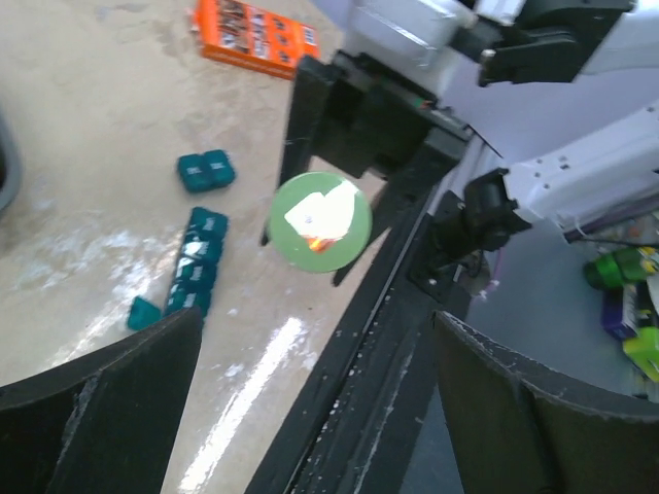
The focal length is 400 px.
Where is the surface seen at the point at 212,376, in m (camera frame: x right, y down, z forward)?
(-0.120, 0.122, 0.388)

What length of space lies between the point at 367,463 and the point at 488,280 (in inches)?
13.40

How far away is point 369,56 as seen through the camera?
0.21m

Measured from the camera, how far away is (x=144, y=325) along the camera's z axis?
341 millimetres

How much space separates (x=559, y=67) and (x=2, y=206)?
1.339 ft

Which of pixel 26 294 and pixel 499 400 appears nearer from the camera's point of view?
pixel 499 400

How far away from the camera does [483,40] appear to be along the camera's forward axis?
0.16 meters

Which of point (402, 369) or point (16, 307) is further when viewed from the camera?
point (402, 369)

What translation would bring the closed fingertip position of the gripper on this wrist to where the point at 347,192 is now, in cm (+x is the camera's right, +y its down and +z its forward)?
(1.4, -5.2, 4.4)

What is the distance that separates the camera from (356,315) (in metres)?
0.50

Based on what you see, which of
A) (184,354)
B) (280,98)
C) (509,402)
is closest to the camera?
(509,402)

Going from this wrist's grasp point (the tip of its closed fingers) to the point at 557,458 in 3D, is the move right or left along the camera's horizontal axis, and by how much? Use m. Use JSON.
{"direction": "right", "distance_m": 0.044}

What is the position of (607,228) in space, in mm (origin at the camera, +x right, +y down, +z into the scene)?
(524, -41, 769)

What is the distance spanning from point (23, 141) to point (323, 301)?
0.34 metres

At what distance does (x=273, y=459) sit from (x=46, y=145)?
0.38 meters

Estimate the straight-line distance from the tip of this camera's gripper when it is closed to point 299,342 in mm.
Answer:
310

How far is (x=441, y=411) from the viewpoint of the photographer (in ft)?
1.63

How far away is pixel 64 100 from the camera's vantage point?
41.5 centimetres

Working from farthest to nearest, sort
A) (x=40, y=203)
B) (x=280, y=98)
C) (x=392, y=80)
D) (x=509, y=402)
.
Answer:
(x=280, y=98), (x=40, y=203), (x=392, y=80), (x=509, y=402)

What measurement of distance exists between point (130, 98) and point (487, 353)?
1.605 ft

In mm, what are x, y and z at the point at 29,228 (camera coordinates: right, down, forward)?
(-276, -19, 357)

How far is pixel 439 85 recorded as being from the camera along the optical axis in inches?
8.13

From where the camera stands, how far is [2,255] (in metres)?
0.34

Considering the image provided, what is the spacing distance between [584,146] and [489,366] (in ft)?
1.42

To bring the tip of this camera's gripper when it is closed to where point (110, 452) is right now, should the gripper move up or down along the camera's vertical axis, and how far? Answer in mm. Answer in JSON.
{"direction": "down", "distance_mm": 20}

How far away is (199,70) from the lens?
20.28 inches
